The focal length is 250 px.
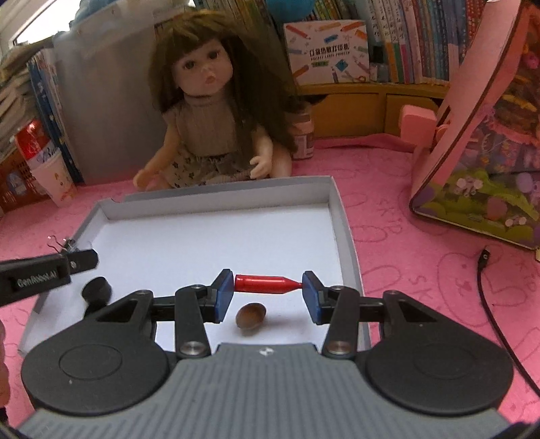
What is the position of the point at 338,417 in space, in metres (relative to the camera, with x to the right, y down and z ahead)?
(0.013, 0.038, 0.034)

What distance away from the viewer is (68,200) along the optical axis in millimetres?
374

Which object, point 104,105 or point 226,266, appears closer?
point 226,266

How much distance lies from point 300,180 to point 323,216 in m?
0.04

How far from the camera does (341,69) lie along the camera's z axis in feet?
1.01

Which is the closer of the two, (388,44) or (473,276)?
(473,276)

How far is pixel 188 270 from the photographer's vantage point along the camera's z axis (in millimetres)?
227

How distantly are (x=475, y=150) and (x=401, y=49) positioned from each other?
22.2 cm

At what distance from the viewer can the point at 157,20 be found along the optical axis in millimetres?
263

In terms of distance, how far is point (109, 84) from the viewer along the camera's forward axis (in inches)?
12.55

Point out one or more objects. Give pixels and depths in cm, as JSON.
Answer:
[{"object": "brown nut", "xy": [250, 315], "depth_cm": 17.3}, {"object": "doll", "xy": [206, 118], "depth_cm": 28.1}, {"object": "white tray", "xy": [341, 217], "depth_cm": 20.9}]

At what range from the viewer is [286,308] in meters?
0.19

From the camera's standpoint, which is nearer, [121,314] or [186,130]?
[121,314]

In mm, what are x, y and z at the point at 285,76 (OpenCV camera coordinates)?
(21, -171, 274)

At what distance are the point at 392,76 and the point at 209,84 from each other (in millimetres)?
268

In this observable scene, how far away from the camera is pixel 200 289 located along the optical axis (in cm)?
10.0

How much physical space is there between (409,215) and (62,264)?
31.6 cm

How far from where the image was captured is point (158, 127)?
0.36 metres
